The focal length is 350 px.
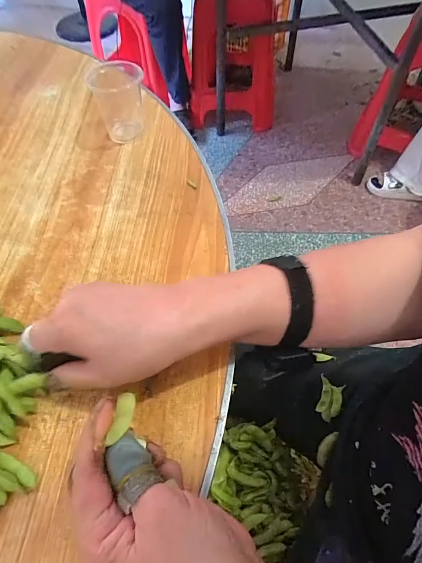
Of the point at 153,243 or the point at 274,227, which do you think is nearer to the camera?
the point at 153,243

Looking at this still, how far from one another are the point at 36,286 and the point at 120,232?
0.099m

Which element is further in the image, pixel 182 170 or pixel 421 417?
pixel 182 170

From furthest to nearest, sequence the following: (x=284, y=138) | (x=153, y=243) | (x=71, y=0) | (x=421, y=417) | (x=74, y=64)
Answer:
(x=71, y=0) > (x=284, y=138) > (x=74, y=64) > (x=153, y=243) > (x=421, y=417)

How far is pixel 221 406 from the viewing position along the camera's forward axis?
0.265m

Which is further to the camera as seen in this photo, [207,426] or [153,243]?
[153,243]

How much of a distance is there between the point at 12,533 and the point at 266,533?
1.042 feet

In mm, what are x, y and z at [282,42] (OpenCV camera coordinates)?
(345, -1144, 1910)

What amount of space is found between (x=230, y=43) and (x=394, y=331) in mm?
1636

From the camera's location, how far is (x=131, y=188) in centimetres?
41.2

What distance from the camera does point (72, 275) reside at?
34.2 centimetres

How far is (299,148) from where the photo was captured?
1614 mm

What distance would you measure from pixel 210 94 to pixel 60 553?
1680 millimetres

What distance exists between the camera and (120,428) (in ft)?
0.658

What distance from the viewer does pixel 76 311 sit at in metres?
0.223

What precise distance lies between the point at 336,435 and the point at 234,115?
1.503m

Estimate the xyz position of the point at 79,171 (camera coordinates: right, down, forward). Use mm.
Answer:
(-156, -125, 432)

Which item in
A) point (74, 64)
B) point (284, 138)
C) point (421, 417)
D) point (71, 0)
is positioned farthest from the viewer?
point (71, 0)

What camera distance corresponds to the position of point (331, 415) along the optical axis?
1.448 ft

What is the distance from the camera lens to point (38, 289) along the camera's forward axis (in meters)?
0.333

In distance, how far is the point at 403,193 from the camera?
1406 millimetres

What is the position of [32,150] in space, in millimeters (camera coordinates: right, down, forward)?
(-224, -158, 457)

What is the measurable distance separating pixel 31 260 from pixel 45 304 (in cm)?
5.8
